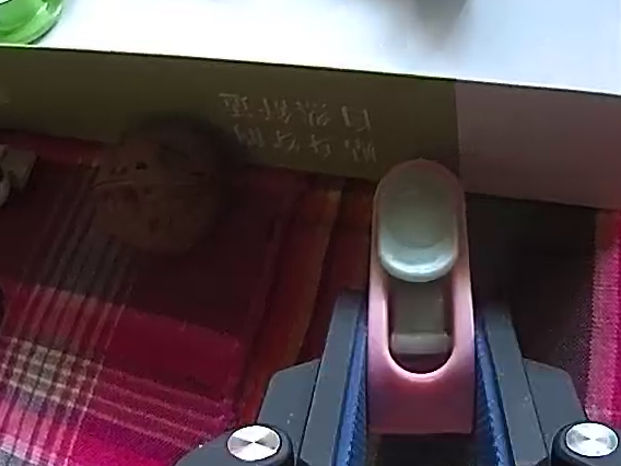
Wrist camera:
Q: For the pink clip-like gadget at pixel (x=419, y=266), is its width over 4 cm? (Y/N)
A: N
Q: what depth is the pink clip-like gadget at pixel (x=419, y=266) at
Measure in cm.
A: approx. 11 cm
